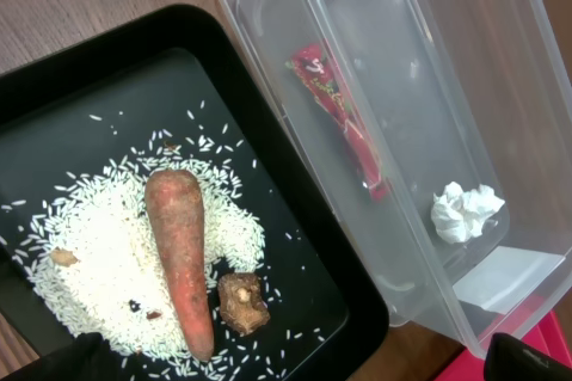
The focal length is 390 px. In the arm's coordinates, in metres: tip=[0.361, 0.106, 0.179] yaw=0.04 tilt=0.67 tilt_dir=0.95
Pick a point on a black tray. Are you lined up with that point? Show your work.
Black tray: at (160, 65)
Where the gripper would land if it went straight down: (184, 282)
Offset right in the image ~ -0.016 m
Offset up in the image ~ 0.147 m
Image right, in the arm's axes = (cos(yaw), sin(yaw)) = (cos(0.04), sin(0.04)) = (0.999, 0.040)
Image up, in the arm's axes = (-sin(yaw), cos(yaw)) = (-0.040, 0.999)
Move = offset right * image right + offset up * image up = -0.016 * (0.999, 0.040) + 0.147 * (-0.040, 0.999) = (-0.022, 0.146) m
Target = tip + move = (0.361, 0.106) + (-0.022, 0.146) = (0.339, 0.252) m
Length of the move = sqrt((-0.022)**2 + 0.146**2) = 0.148 m
Lined up (within 0.02 m)? 0.148 >= 0.02, so no
